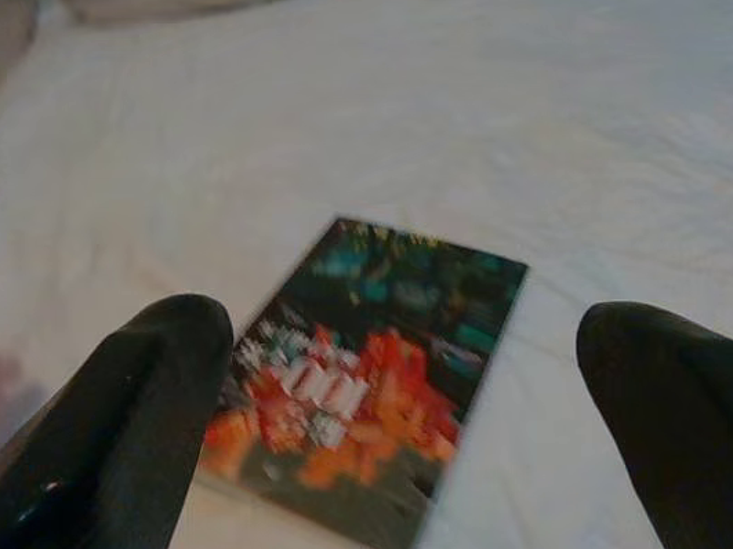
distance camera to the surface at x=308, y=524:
10.0 inches
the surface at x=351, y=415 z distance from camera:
11.4 inches
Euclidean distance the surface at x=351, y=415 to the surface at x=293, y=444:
1.3 inches
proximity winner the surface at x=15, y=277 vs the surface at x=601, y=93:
the surface at x=15, y=277
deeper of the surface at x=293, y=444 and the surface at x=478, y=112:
the surface at x=478, y=112
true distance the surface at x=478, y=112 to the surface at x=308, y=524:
16.4 inches
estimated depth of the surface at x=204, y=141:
21.9 inches
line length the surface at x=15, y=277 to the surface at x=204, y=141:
8.5 inches
